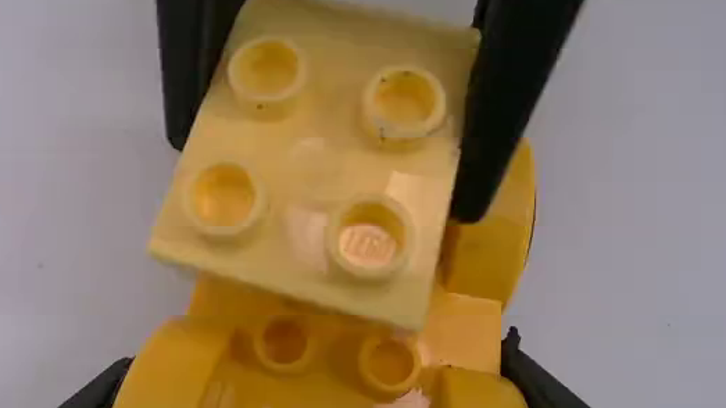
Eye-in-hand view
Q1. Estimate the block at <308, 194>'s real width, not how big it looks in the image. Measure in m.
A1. 0.033 m

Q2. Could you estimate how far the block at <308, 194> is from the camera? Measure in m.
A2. 0.066 m

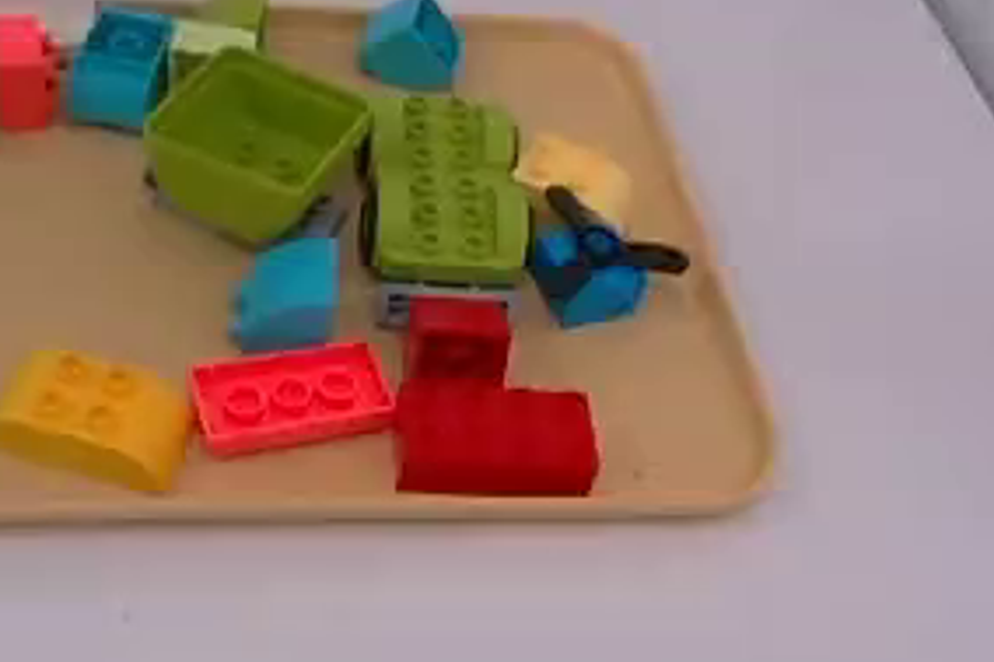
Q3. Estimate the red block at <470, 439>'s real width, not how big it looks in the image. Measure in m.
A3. 0.035 m

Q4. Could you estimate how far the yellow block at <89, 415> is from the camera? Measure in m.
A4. 0.425 m

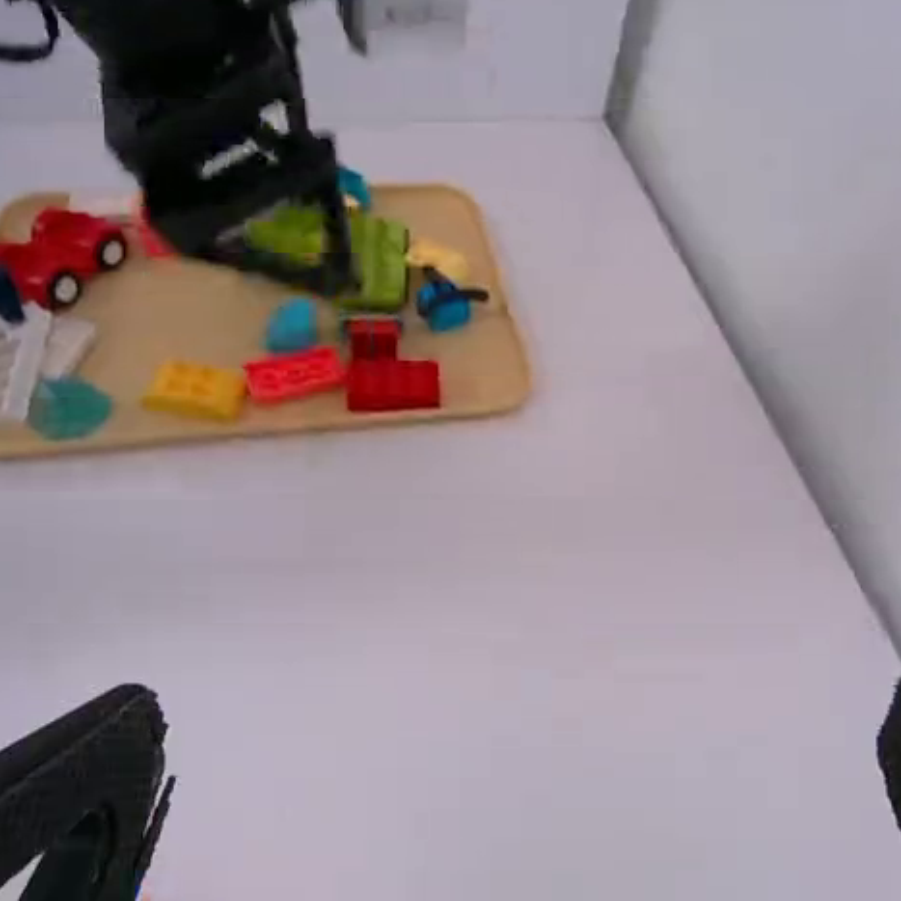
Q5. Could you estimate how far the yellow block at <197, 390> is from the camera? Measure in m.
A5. 0.491 m

